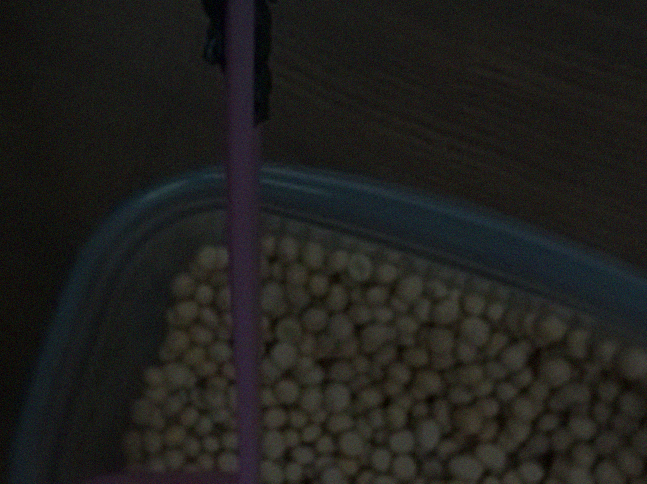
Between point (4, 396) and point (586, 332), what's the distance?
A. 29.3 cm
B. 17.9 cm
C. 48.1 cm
B
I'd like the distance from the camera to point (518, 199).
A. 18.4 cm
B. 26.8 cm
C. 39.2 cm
B
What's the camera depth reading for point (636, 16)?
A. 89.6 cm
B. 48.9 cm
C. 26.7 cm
C
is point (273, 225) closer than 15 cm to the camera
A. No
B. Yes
A
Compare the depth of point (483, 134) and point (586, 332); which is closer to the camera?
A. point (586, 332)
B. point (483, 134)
A
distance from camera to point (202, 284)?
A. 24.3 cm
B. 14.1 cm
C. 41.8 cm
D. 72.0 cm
A
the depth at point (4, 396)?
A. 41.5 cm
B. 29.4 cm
B
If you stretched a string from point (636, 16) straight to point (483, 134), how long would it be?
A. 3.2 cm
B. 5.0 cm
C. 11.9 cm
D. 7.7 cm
B
